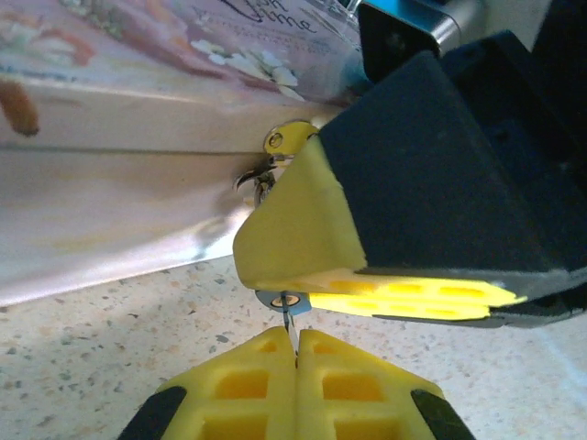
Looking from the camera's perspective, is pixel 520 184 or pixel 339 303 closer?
pixel 520 184

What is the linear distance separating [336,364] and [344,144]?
5.0cm

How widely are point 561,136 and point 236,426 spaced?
0.284 ft

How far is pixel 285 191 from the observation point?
93mm

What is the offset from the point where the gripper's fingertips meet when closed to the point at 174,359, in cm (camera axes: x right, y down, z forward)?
(-4.4, 1.6, 3.4)

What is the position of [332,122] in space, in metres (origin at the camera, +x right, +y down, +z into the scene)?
(0.010, -0.025, 0.091)

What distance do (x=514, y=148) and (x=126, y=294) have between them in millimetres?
133

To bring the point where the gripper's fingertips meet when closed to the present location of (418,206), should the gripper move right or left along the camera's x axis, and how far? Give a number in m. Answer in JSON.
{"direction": "right", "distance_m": 0.025}

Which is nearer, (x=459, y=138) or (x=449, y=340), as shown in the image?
(x=459, y=138)

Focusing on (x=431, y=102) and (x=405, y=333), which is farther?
(x=405, y=333)

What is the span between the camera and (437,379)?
7.16 inches

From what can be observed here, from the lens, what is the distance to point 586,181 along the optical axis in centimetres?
7.3

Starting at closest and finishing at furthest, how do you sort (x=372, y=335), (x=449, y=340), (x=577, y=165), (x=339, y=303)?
1. (x=577, y=165)
2. (x=339, y=303)
3. (x=372, y=335)
4. (x=449, y=340)

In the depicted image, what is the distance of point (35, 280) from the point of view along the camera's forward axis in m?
0.110

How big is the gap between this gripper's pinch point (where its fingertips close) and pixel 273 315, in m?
0.067

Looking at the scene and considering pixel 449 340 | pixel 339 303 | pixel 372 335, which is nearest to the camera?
pixel 339 303

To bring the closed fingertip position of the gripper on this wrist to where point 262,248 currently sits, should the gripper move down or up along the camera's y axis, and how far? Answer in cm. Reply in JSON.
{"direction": "up", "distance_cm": 2.6}

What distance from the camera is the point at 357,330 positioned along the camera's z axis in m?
0.177

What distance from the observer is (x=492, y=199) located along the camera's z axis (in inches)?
2.82

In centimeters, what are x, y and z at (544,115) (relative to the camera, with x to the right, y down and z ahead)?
(5.5, -2.3, 7.8)

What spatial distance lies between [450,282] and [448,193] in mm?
18

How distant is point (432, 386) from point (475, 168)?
0.045 m

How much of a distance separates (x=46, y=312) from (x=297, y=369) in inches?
3.77

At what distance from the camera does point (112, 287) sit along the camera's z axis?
13.3 cm

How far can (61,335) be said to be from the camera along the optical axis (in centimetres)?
11.5

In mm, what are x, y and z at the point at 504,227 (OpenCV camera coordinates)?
(41, 2, 69)

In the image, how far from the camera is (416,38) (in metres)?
0.121
